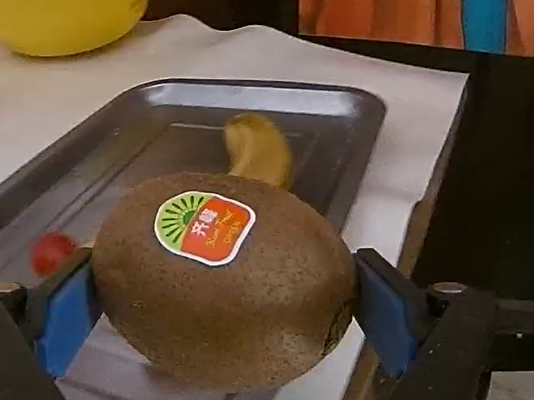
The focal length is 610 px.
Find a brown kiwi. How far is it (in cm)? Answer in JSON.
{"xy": [254, 322], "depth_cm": 11.2}
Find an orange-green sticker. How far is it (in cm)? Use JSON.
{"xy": [204, 227], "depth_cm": 12.0}
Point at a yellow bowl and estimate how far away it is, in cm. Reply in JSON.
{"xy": [83, 10], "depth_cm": 54.7}
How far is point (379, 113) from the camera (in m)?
0.403
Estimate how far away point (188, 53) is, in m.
0.592
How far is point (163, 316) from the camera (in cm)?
11.5
